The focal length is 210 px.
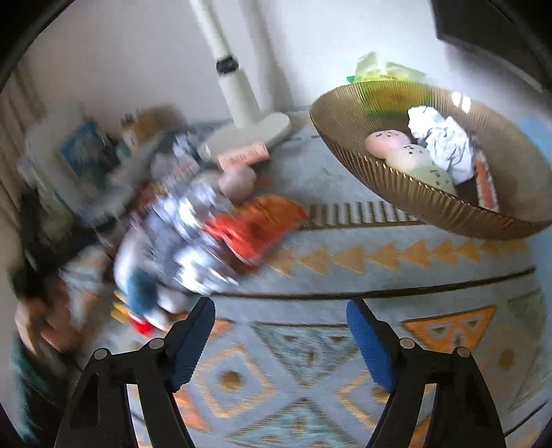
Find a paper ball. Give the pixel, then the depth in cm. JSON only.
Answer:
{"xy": [441, 141], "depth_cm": 13.8}

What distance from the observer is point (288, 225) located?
0.531ft

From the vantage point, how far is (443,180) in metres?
0.131

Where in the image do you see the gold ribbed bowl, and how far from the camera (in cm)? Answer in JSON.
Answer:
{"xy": [431, 203], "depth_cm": 8.5}

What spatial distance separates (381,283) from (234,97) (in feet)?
1.066

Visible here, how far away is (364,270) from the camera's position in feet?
0.450

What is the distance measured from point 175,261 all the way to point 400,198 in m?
0.153

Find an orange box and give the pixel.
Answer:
(485, 186)

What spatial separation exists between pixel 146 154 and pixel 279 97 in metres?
0.290

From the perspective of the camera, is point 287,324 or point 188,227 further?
point 188,227

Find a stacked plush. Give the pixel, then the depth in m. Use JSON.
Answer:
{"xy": [410, 157], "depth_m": 0.150}

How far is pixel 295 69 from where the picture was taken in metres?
0.289

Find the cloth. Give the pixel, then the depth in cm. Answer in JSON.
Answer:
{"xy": [310, 379], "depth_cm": 10.5}

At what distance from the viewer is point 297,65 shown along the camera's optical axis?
0.283 meters

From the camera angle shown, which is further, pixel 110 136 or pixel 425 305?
pixel 110 136

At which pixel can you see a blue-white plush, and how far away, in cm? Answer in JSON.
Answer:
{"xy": [141, 286], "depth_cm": 13.2}

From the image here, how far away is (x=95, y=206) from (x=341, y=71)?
0.644 metres

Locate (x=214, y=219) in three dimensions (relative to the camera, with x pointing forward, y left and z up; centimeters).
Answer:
(14.4, 4.4, 1.7)

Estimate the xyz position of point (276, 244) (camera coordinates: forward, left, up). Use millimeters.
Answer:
(170, 1, -1)

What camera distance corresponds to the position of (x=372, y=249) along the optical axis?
14.4cm

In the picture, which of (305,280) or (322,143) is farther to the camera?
(322,143)

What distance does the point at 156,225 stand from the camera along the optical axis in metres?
0.174

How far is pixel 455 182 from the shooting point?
5.43 inches
